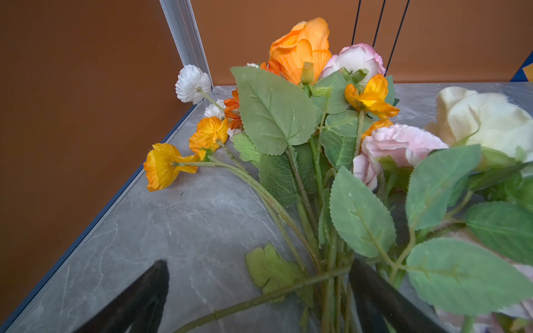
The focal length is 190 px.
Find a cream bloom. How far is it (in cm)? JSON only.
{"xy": [193, 80], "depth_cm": 28.9}
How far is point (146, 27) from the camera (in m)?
0.322
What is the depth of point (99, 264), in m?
0.187
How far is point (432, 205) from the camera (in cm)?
11.3
